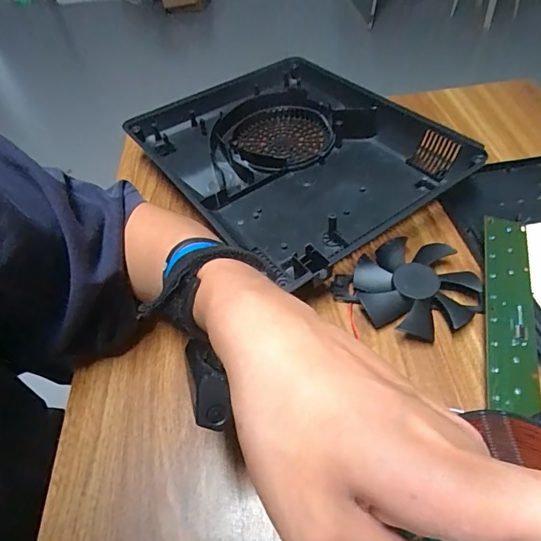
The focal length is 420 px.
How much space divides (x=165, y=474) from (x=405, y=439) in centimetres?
22.7

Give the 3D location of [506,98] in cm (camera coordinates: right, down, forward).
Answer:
(33.4, -24.3, 59.0)

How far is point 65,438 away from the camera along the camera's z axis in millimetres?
330

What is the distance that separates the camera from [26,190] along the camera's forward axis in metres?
0.274

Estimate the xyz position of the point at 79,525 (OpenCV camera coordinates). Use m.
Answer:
(-0.128, 0.171, 0.287)

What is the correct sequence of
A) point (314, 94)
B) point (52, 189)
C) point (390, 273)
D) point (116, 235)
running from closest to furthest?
point (52, 189), point (116, 235), point (390, 273), point (314, 94)

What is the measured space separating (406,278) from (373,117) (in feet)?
0.779

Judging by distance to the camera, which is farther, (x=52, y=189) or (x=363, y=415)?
(x=52, y=189)

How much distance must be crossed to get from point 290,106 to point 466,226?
11.61 inches

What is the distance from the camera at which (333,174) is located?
485 millimetres

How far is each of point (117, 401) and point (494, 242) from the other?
1.160 feet

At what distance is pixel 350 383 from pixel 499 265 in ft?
0.905

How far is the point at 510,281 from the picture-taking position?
13.90 inches

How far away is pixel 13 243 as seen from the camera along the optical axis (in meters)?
0.264

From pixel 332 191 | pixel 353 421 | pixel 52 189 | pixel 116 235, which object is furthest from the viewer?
pixel 332 191

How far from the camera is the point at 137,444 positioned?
32.0 cm

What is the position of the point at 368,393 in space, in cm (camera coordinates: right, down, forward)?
(3.5, 4.4, 14.8)

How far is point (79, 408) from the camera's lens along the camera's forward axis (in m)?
0.344

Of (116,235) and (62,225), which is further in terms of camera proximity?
(116,235)

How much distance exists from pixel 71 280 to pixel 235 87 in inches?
15.77

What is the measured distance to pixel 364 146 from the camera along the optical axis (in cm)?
51.7

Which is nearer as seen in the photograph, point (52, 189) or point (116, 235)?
point (52, 189)

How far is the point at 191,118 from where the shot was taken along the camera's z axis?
0.562 meters
